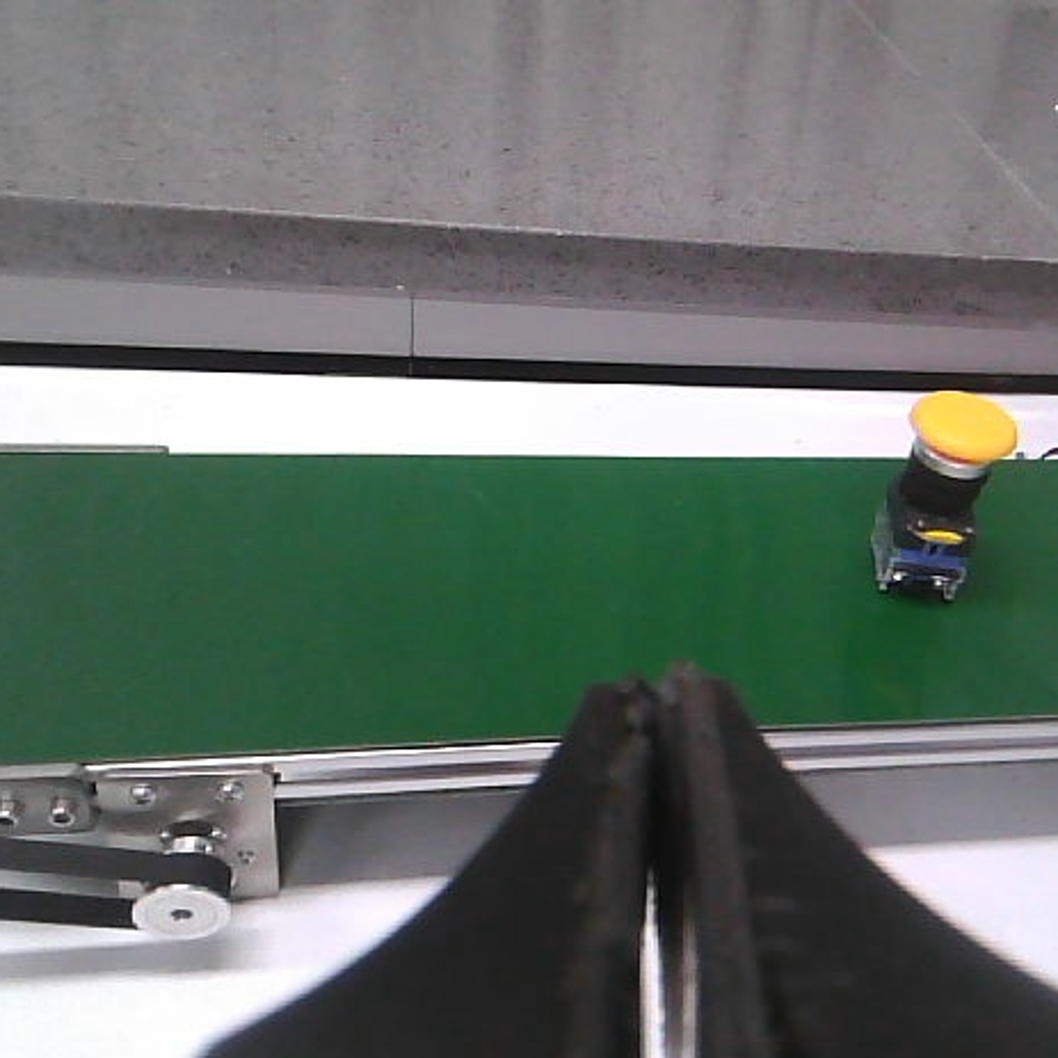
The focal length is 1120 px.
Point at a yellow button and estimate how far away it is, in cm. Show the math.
Position in the image: (958, 423)
Edge pixels: (915, 427), (1015, 427)
Apparent span = 1015 - 915 = 100 px
Real span ~ 3.6 cm
Distance = focal length * real span / apparent span = 1120 * 3.6 / 100 = 40.3 cm
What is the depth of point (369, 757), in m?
0.347
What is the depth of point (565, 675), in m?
0.382
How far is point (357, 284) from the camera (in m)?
0.587
